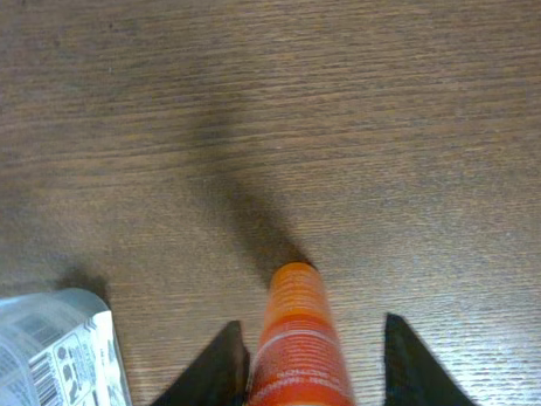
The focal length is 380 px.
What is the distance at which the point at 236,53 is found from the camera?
189 millimetres

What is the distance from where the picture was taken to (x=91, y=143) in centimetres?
20.0

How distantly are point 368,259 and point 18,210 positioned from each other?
0.18 metres

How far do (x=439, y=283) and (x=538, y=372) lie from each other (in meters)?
0.07

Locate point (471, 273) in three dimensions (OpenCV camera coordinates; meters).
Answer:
(0.102, 0.036, 0.185)

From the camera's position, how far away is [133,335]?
20.6 cm

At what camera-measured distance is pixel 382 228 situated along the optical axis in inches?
7.40

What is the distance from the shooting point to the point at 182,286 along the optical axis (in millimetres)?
201

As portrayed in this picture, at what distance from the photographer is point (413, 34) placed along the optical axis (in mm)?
180

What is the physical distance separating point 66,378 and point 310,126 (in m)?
0.15

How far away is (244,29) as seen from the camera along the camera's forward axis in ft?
0.62

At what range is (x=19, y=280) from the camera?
0.21m

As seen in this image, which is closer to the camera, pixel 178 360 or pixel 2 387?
pixel 2 387

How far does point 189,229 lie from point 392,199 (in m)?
0.10

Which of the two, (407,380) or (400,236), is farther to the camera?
(400,236)

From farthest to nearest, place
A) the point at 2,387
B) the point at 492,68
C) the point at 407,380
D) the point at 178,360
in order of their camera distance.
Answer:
the point at 178,360
the point at 492,68
the point at 2,387
the point at 407,380

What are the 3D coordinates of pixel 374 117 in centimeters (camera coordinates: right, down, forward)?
(5.2, -4.2, 18.4)

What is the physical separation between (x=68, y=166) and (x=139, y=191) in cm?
3.9

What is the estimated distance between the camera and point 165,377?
20.6cm

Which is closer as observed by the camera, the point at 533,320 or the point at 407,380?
the point at 407,380

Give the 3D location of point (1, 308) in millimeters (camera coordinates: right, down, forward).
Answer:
(-122, 48, 181)

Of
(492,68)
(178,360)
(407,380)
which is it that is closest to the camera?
(407,380)

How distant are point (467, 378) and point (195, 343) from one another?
5.66 inches
